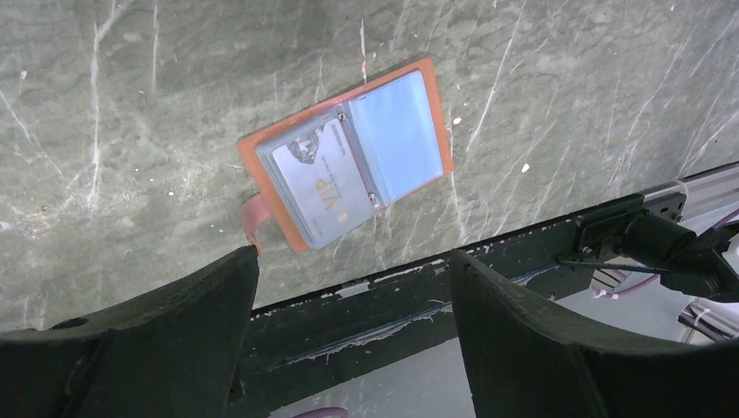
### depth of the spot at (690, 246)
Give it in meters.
The camera is 0.429 m from the spot at (690, 246).

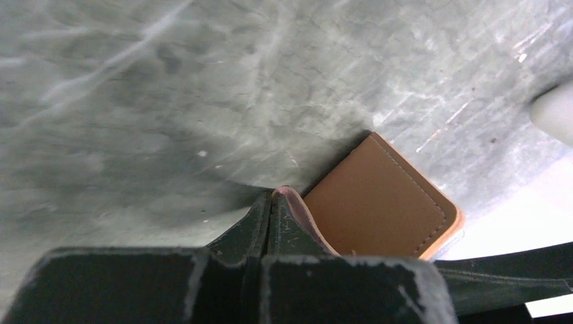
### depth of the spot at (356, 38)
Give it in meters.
The camera is 0.107 m from the spot at (356, 38).

